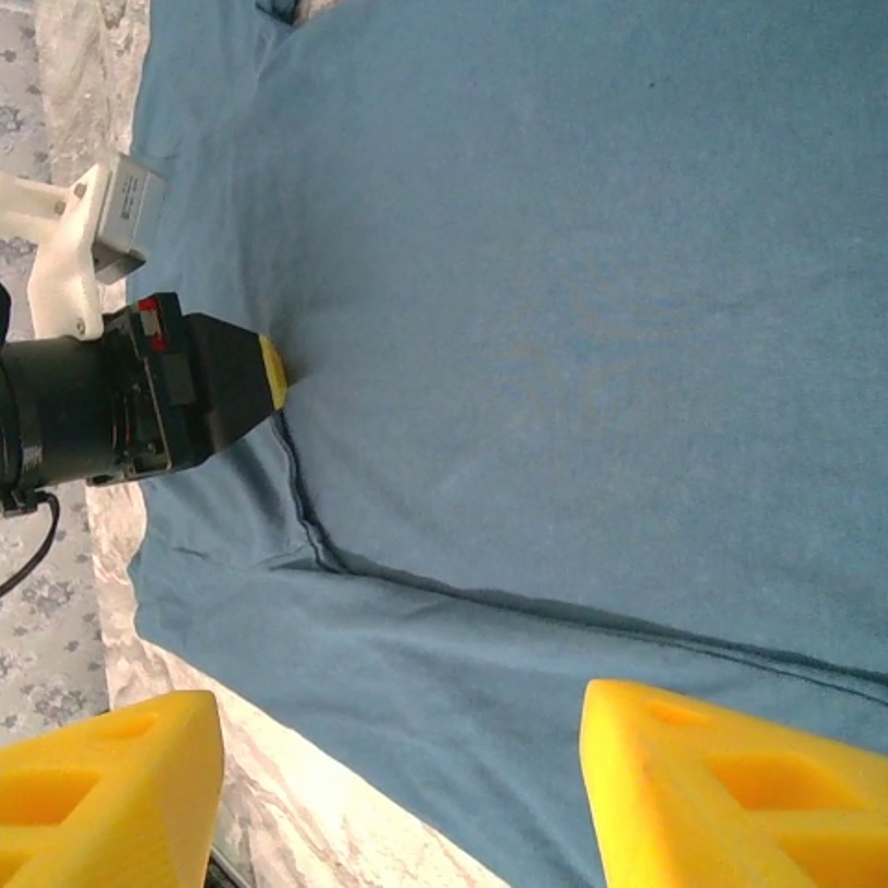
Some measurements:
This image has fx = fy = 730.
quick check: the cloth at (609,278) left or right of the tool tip Right.
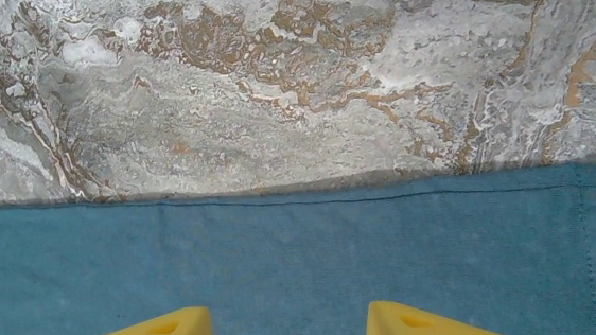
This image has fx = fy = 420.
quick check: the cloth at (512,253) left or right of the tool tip Right.
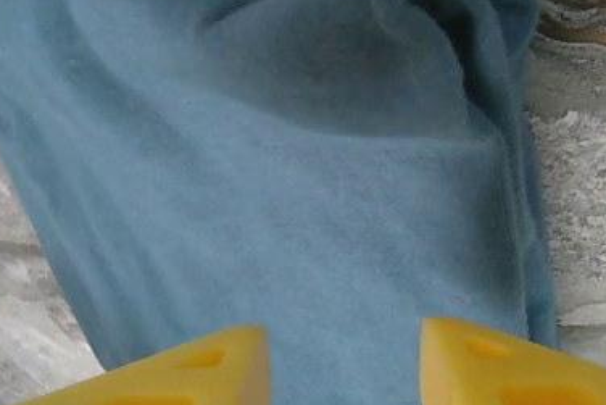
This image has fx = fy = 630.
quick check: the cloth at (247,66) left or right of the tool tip Left.
